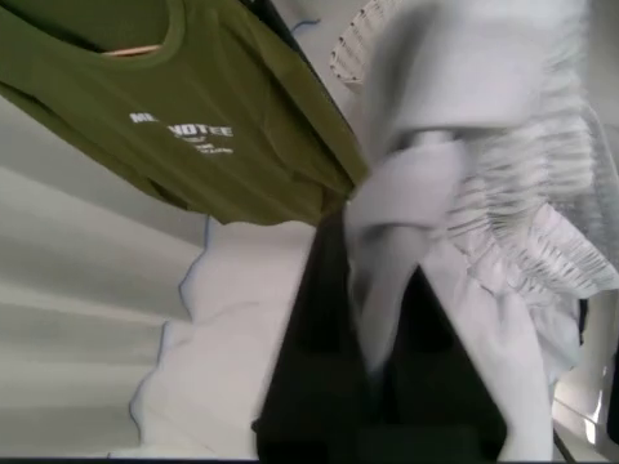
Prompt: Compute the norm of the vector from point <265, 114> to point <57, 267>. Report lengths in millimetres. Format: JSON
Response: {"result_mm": 841}

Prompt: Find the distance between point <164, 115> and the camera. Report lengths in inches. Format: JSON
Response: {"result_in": 19.5}

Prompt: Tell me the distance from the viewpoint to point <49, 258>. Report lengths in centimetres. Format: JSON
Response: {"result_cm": 104.8}

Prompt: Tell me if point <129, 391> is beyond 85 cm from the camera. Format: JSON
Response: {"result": true}

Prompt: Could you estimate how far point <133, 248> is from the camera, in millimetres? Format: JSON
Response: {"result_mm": 1257}

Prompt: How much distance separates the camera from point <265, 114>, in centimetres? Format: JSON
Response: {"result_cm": 50.8}

